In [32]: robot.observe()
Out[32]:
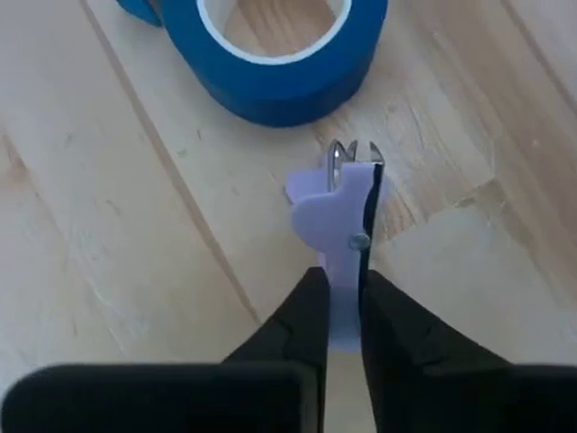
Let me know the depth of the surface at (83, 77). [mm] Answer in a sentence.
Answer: The surface at (83, 77) lies at roughly 135 mm from the camera.
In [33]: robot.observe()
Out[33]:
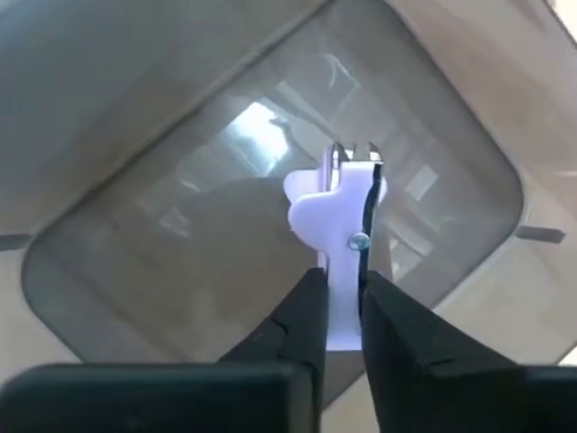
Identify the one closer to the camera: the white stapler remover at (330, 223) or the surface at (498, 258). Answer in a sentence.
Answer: Depth-wise, of the white stapler remover at (330, 223) and the surface at (498, 258), the nearer is the white stapler remover at (330, 223).
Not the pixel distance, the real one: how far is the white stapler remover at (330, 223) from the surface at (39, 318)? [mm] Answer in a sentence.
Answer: The surface at (39, 318) lies at a distance from the white stapler remover at (330, 223) of about 112 mm.
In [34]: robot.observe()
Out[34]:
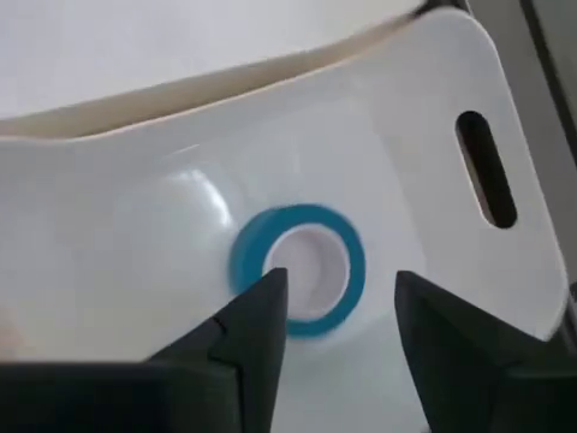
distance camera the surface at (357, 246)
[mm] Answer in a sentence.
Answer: Looking through the camera, the surface at (357, 246) is about 184 mm away.
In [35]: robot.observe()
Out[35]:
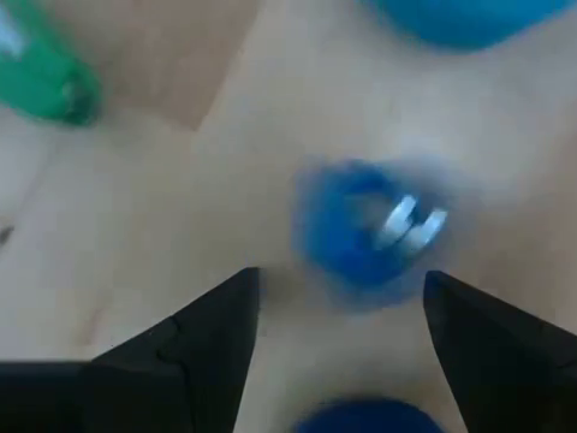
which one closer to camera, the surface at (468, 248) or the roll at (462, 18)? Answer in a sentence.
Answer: Of the surface at (468, 248) and the roll at (462, 18), the lower depth value goes to the roll at (462, 18).
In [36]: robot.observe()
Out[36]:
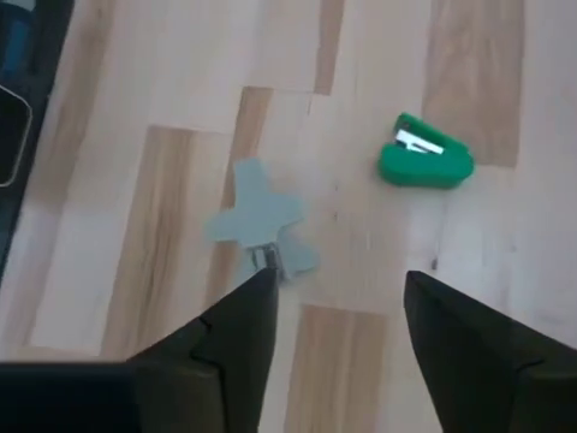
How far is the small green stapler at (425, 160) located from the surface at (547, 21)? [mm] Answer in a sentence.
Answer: The real-world distance between the small green stapler at (425, 160) and the surface at (547, 21) is approximately 101 mm.
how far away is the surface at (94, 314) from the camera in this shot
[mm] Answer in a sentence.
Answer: The camera sees the surface at (94, 314) at a depth of 181 mm.
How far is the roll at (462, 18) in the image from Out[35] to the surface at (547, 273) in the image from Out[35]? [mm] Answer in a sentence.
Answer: The roll at (462, 18) in the image from Out[35] and the surface at (547, 273) in the image from Out[35] sit about 73 mm from each other.
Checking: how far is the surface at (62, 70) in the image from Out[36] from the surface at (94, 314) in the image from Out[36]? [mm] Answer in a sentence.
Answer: The Euclidean distance from the surface at (62, 70) in the image from Out[36] to the surface at (94, 314) in the image from Out[36] measures 124 mm.
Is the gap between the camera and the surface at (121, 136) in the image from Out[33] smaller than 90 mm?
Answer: No.
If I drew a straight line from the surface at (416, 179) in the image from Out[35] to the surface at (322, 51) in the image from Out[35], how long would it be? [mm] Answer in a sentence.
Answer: As the crow flies, the surface at (416, 179) in the image from Out[35] to the surface at (322, 51) in the image from Out[35] is 41 mm.
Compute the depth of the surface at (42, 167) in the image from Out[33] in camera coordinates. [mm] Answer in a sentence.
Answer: From the lens, the surface at (42, 167) in the image from Out[33] is about 140 mm away.
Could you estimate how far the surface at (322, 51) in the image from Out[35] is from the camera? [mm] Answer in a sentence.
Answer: The image puts the surface at (322, 51) in the image from Out[35] at a depth of 99 mm.
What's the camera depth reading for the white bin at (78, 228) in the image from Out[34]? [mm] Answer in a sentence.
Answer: The white bin at (78, 228) in the image from Out[34] appears at a camera distance of 170 mm.
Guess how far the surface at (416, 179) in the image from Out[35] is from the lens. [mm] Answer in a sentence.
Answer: In camera coordinates, the surface at (416, 179) in the image from Out[35] has a depth of 104 mm.
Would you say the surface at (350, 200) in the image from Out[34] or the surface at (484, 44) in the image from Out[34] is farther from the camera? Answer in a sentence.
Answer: Comparing the surface at (484, 44) in the image from Out[34] and the surface at (350, 200) in the image from Out[34], the more distant object is the surface at (350, 200) in the image from Out[34].
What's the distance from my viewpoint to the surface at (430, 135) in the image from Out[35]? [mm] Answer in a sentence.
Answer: In camera coordinates, the surface at (430, 135) in the image from Out[35] has a depth of 102 mm.
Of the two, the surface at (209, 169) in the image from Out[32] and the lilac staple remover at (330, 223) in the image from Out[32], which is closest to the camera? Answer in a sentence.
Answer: Of the surface at (209, 169) in the image from Out[32] and the lilac staple remover at (330, 223) in the image from Out[32], the one in front from the camera's view is the lilac staple remover at (330, 223) in the image from Out[32].
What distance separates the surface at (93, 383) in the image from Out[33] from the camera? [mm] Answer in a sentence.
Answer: The camera sees the surface at (93, 383) in the image from Out[33] at a depth of 35 mm.
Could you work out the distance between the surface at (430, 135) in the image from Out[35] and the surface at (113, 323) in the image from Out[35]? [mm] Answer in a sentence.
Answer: A string stretched from the surface at (430, 135) in the image from Out[35] to the surface at (113, 323) in the image from Out[35] would measure 100 mm.
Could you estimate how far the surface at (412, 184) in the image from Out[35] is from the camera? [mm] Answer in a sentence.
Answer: The estimated depth of the surface at (412, 184) in the image from Out[35] from the camera is 104 mm.
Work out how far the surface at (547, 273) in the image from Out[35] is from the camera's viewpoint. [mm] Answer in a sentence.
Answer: From where the picture was taken, the surface at (547, 273) in the image from Out[35] is about 107 mm away.
